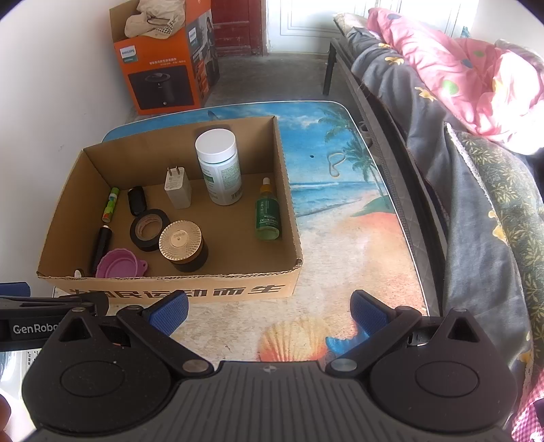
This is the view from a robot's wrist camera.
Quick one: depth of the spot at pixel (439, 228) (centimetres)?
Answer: 36.2 centimetres
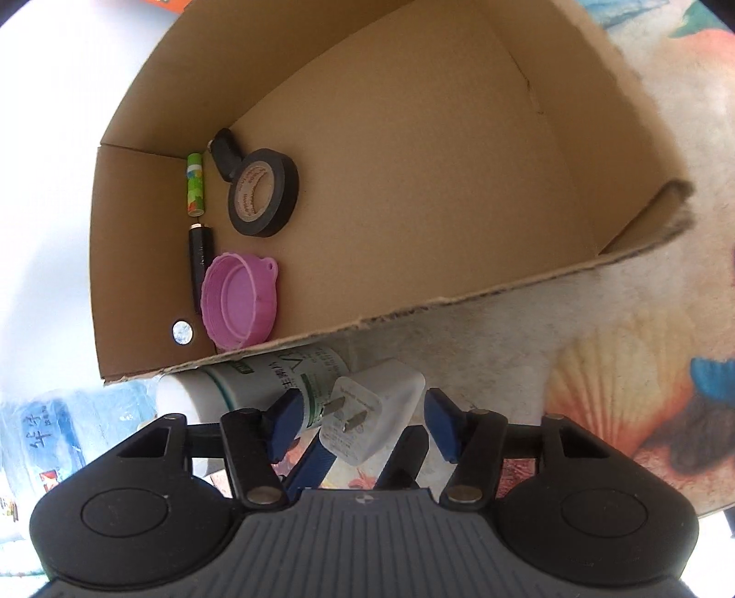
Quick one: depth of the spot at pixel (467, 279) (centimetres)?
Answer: 16.4 centimetres
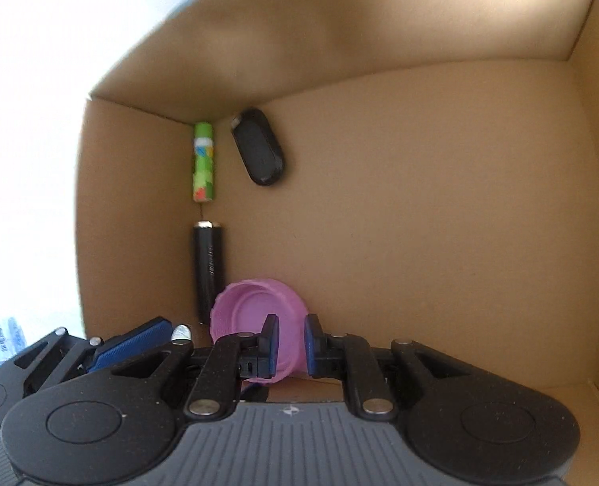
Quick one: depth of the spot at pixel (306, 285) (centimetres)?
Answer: 18.7 centimetres
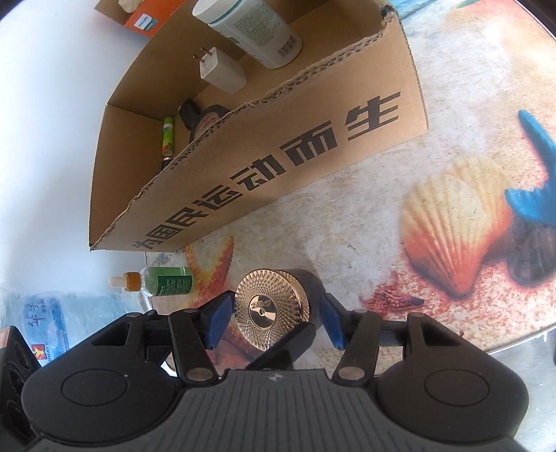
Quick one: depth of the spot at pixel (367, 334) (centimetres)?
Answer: 7.6 centimetres
